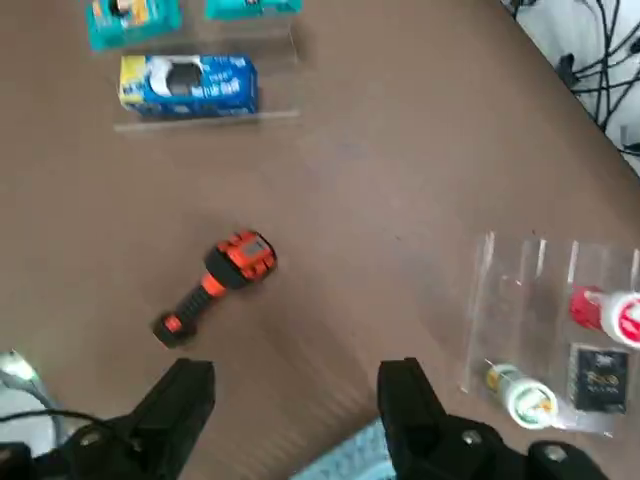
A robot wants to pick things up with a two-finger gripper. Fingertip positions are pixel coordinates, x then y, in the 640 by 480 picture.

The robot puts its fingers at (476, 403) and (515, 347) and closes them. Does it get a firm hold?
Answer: No

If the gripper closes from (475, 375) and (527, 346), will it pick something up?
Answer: No

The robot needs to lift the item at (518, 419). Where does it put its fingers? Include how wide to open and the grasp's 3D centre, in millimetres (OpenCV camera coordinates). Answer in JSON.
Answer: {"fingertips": [[500, 416], [544, 375]], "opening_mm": 74, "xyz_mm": [247, 188, 474]}

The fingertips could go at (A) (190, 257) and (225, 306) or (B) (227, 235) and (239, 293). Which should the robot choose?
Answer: B

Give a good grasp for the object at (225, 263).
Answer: [[219, 240], [253, 287]]

